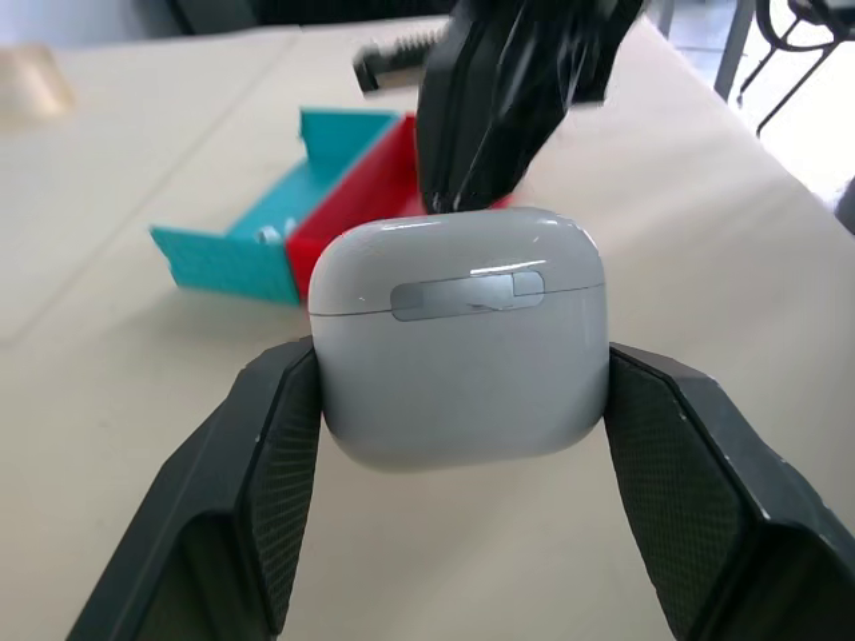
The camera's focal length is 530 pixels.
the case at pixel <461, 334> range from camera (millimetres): 89
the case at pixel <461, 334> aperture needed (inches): 2.0
